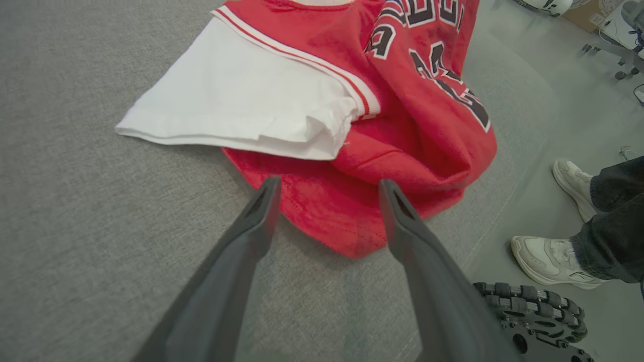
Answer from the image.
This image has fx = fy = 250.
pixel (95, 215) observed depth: 11.6 centimetres
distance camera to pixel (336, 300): 13.8 centimetres
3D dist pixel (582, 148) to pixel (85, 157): 170.7 centimetres
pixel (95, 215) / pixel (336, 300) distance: 13.1 centimetres
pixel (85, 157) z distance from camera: 12.8 centimetres
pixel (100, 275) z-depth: 10.6 centimetres
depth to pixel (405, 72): 14.8 centimetres
